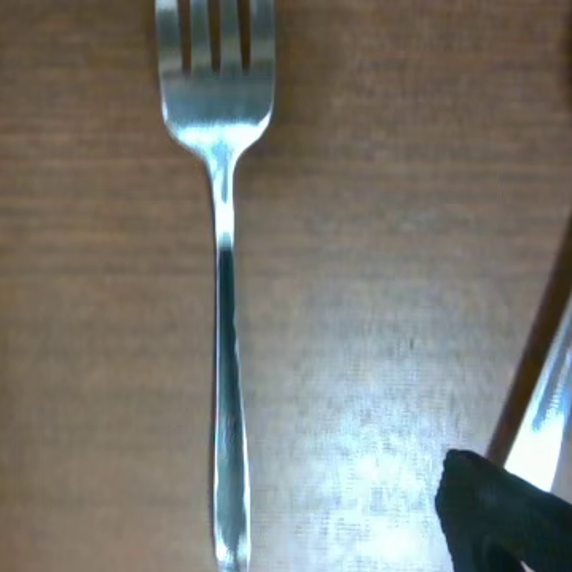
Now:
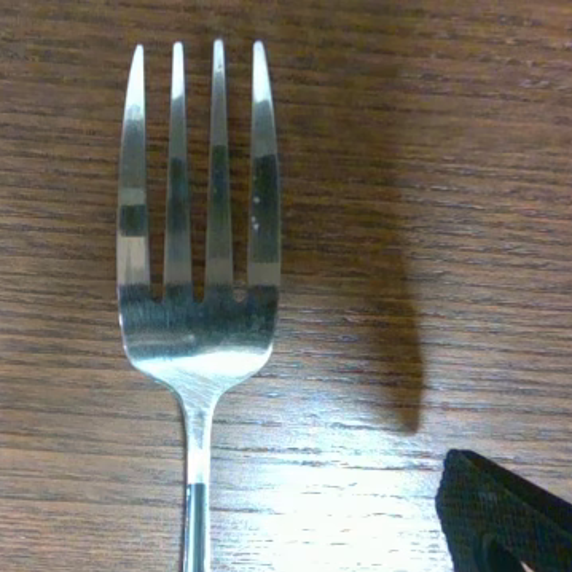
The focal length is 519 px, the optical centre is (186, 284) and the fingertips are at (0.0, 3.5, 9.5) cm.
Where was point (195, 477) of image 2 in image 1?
[222, 245]
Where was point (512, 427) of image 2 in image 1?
[472, 192]
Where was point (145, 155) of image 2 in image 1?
out of view
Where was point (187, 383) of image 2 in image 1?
[211, 150]
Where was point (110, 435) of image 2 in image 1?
[156, 213]
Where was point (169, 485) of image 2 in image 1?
[203, 253]
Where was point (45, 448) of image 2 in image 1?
[106, 228]
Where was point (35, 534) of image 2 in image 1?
[102, 303]
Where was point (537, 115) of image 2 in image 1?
out of view
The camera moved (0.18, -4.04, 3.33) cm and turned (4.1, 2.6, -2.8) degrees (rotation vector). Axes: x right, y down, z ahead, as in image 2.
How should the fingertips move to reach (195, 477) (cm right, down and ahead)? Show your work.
Same point in image 1: (222, 245)
Lens distortion: small
With the camera's turn undone = (222, 245) rotated by (-4.1, -2.6, 2.8) degrees = (199, 283)
Parallax in y = 283 - 477 = -194 px
Pixels from centre = 283 - 284 = -1 px
Depth = (focal length * move down - pixels from centre * move ahead) / parallax = (519 * (-4.04) - (-1) * 3.33) / (-194) = (-2096.76 - (-3.33)) / (-194) = -2093.43 / (-194) = 10.8 cm
Right of the camera = (x - centre x) * depth / focal length = (195 - 186) * 10.8 / 519 = 0.2 cm
Down from the camera = (y - centre y) * depth / focal length = (477 - 284) * 10.8 / 519 = 4.0 cm
Offset = (right, down, depth) - fingertips = (0.2, 4.0, 10.8) - (0.0, 3.5, 9.5) = (0.2, 0.5, 1.3) cm
Between the fingers? maybe
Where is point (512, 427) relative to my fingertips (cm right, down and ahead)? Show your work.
Same point in image 1: (472, 192)
Lens distortion: small
With the camera's turn undone = (472, 192) rotated by (-4.1, -2.6, 2.8) degrees = (443, 245)
Parallax in y = 245 - 427 = -182 px
Pixels from centre = 245 - 284 = -39 px
Depth = (focal length * move down - pixels from centre * move ahead) / parallax = (519 * (-4.04) - (-39) * 3.33) / (-182) = (-2096.76 - (-129.87)) / (-182) = -1966.89 / (-182) = 10.8 cm
Right of the camera = (x - centre x) * depth / focal length = (512 - 186) * 10.8 / 519 = 6.8 cm
Down from the camera = (y - centre y) * depth / focal length = (427 - 284) * 10.8 / 519 = 3.0 cm
Offset = (right, down, depth) - fingertips = (6.8, 3.0, 10.8) - (0.0, 3.5, 9.5) = (6.8, -0.5, 1.3) cm
Between the fingers? no
